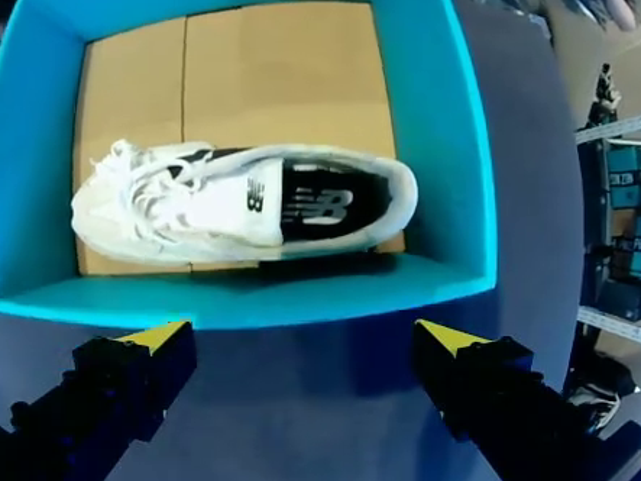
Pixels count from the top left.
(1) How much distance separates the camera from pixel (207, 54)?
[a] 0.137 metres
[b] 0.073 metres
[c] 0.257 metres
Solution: [c] 0.257 metres
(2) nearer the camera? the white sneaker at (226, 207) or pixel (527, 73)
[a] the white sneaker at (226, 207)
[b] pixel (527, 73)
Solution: [a] the white sneaker at (226, 207)
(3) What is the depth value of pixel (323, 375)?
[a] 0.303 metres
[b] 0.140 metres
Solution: [a] 0.303 metres
